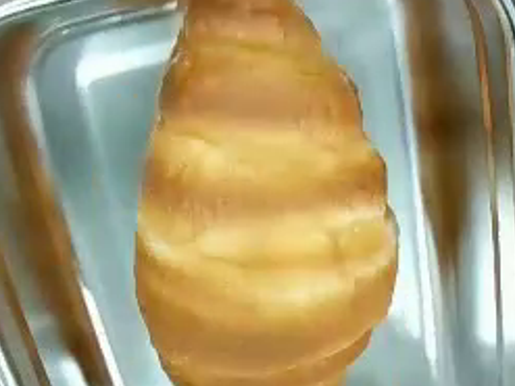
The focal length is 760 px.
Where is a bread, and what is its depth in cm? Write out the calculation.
Location: (263, 224)
Opposite edges: (138, 226), (395, 226)
Apparent span = 395 - 138 = 257 px
Real span ≈ 6.1 cm
Depth = focal length * real span / apparent span = 760 * 6.1 / 257 = 18.0 cm
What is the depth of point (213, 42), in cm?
16.7
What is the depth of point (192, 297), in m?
0.173
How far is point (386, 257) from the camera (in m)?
0.181
